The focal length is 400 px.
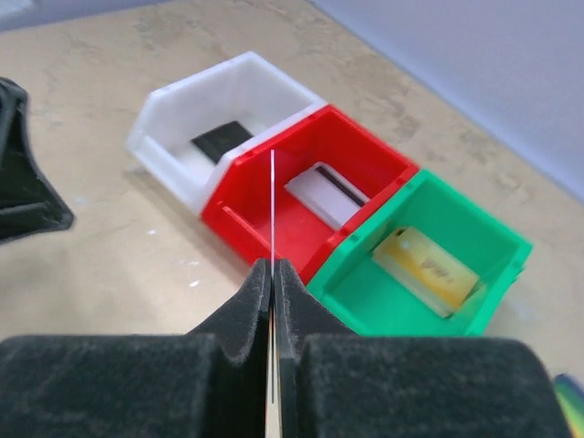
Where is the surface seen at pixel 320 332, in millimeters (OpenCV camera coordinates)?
(6, 23, 80)

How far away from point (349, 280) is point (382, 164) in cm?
12.3

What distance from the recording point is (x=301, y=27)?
2.220 feet

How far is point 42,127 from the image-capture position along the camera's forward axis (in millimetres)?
442

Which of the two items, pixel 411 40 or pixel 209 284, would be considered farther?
pixel 411 40

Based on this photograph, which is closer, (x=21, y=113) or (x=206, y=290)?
(x=21, y=113)

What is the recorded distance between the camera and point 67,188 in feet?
1.307

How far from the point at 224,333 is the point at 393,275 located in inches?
13.49

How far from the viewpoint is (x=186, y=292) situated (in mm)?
354

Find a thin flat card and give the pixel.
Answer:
[272,202]

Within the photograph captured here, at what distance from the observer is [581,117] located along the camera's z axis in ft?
1.707

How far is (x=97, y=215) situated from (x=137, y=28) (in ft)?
1.171

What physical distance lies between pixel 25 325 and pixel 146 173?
0.188 meters

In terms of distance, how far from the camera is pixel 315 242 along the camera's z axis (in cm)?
40.8

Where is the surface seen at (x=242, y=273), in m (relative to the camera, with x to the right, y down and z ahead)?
(-0.048, 0.052, 0.375)

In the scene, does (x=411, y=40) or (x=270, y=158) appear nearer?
(x=270, y=158)

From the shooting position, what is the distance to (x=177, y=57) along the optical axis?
1.863 ft

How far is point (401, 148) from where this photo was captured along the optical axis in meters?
0.530
